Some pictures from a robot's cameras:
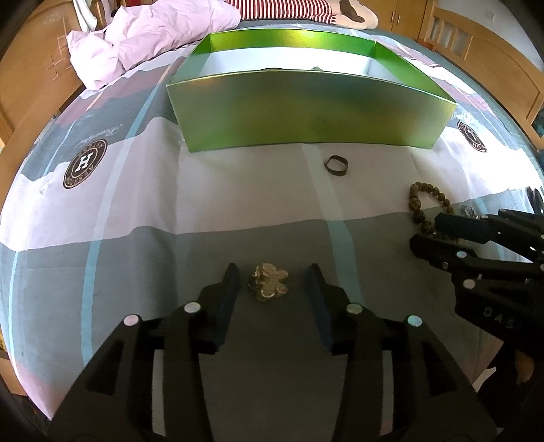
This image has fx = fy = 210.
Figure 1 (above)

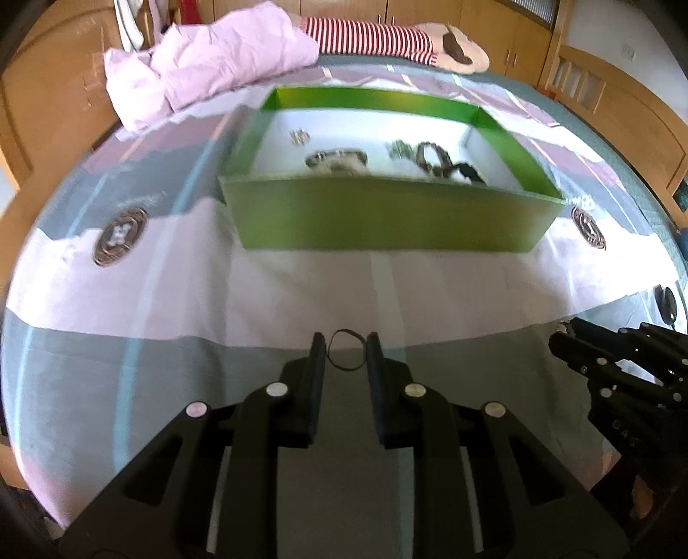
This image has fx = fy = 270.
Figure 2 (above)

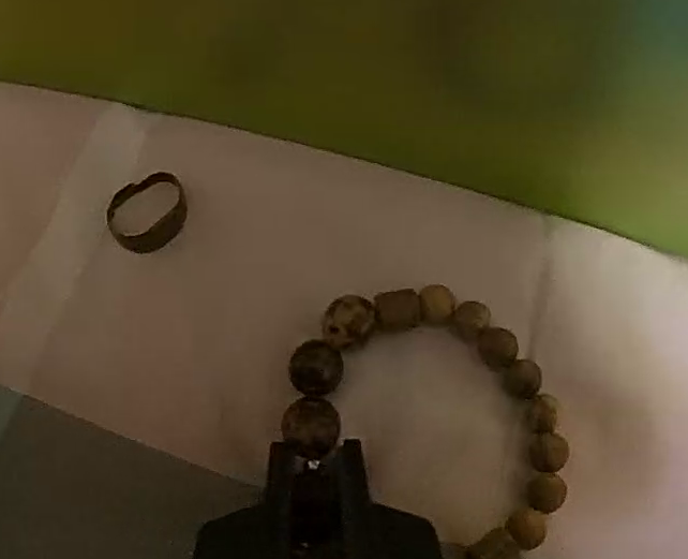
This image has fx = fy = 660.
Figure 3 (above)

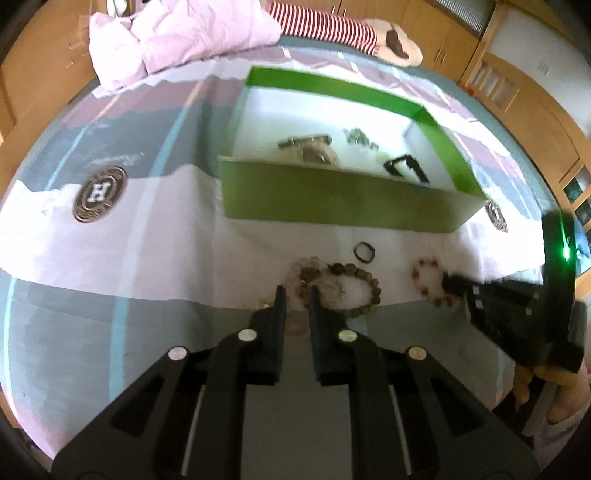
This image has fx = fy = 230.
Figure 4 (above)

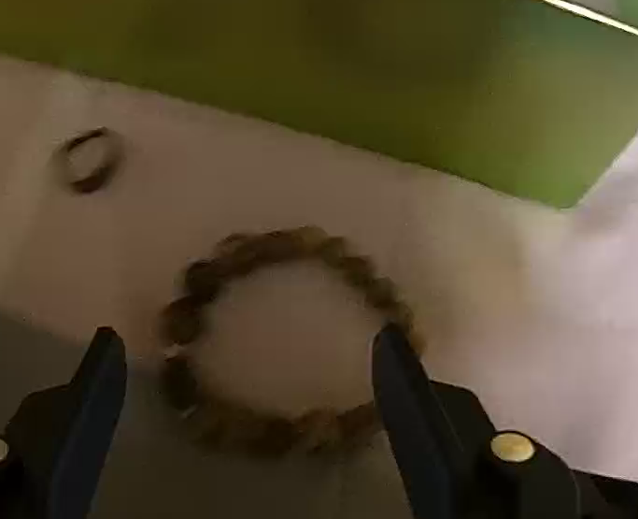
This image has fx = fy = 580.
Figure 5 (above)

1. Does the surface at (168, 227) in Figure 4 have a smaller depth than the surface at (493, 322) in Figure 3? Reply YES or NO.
NO
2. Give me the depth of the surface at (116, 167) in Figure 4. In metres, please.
approx. 0.207 m
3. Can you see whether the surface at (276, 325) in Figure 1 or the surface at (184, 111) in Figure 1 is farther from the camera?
the surface at (184, 111) in Figure 1
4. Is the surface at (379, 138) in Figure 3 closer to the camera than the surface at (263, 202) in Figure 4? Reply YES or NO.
YES
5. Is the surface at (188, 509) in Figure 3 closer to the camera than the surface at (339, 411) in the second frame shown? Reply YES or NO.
YES
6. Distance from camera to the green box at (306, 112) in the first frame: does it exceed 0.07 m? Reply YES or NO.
YES
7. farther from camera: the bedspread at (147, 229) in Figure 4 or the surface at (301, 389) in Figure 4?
the bedspread at (147, 229) in Figure 4
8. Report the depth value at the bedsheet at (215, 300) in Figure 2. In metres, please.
approx. 0.174 m
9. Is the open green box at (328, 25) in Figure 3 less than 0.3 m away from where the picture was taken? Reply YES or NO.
YES
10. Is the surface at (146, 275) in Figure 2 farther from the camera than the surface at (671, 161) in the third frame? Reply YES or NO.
YES
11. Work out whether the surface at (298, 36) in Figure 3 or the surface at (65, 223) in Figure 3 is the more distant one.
the surface at (65, 223) in Figure 3
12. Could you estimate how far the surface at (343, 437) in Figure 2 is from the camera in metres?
approx. 0.134 m
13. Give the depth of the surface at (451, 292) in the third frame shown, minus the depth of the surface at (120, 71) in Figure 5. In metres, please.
-0.024 m
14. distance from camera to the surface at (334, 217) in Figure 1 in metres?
approx. 0.146 m
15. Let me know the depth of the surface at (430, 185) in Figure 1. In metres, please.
approx. 0.158 m
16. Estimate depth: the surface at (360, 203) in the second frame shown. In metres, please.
approx. 0.170 m
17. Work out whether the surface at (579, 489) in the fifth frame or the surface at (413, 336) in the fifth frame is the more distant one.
the surface at (413, 336) in the fifth frame
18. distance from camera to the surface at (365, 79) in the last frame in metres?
approx. 0.136 m
